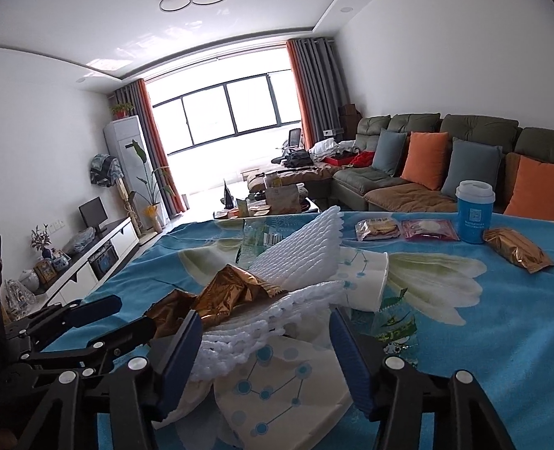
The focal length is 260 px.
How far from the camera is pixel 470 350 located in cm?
12.9

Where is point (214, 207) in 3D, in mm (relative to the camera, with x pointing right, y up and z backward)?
(-888, 264, -3577)

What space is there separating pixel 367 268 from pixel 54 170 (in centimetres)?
276.0

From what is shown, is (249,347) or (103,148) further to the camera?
(103,148)

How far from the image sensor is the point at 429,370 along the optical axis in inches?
5.07

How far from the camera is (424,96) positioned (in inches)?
68.70

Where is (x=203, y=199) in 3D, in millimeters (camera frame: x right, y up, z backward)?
(-1207, 441, -4108)

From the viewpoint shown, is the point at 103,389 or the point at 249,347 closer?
the point at 103,389

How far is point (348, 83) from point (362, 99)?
0.421 meters

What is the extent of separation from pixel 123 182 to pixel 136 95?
1352 millimetres

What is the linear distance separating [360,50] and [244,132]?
8.175ft

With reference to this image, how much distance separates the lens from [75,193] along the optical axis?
80.53 inches

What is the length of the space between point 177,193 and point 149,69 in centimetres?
191.3

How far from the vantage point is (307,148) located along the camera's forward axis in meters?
3.542

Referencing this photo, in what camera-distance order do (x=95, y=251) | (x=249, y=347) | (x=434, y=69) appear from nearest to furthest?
(x=249, y=347)
(x=434, y=69)
(x=95, y=251)

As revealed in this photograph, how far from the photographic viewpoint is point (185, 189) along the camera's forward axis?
4320 millimetres

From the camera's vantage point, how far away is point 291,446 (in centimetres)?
8.8

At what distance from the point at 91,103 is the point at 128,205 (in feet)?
5.212

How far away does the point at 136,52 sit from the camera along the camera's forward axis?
2.175 metres

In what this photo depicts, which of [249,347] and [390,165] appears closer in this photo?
[249,347]

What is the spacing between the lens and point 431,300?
190 mm

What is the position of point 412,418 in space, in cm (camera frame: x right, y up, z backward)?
(3.6, -4.8, -4.4)

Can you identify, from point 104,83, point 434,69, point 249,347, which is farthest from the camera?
point 104,83
